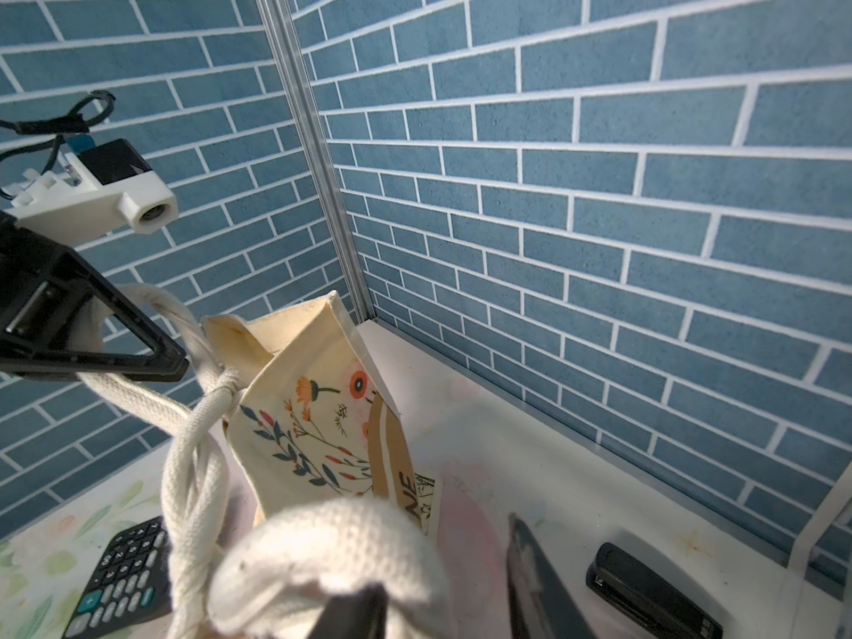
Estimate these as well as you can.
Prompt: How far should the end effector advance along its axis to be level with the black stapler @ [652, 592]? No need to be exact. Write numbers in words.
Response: twelve centimetres

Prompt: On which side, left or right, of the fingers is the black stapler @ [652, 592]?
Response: right

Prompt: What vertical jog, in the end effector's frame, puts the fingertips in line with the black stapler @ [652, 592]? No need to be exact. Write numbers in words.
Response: down twenty-four centimetres

